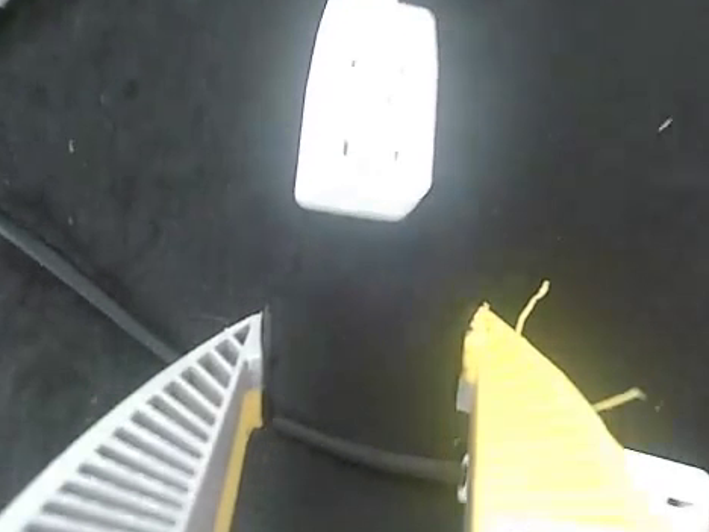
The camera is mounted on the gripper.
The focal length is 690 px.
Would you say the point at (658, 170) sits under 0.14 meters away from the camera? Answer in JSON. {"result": false}
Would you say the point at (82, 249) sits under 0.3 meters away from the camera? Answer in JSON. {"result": true}
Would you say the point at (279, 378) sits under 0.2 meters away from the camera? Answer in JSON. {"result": true}
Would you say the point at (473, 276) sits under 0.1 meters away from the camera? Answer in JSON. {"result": false}
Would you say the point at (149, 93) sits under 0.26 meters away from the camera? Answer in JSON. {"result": true}
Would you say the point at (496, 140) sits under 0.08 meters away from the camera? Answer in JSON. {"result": false}
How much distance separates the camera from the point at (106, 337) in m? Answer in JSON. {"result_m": 0.159}
